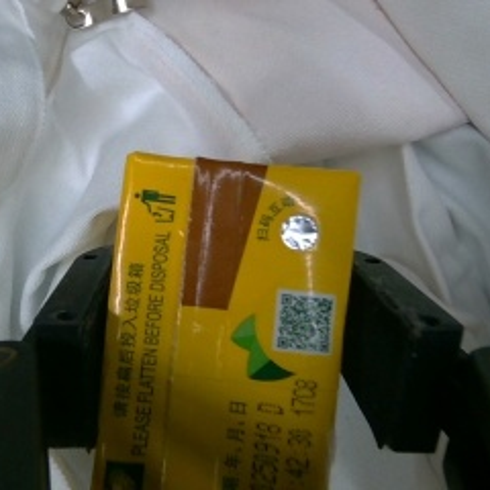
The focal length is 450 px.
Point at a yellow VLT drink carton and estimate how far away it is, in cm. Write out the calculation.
Pixel: (233, 260)
Edge pixels: (109, 319), (339, 341)
Span in pixels = √((339 − 109)² + (341 − 319)²) = 231 px
Actual span ≈ 3.8 cm
Depth = focal length × actual span ÷ span in pixels = 450 × 3.8 ÷ 231 = 7.4 cm
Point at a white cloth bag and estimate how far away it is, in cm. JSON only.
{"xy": [339, 82], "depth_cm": 14.7}
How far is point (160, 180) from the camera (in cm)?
7.1
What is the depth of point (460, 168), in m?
0.164
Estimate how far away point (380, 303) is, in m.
0.078
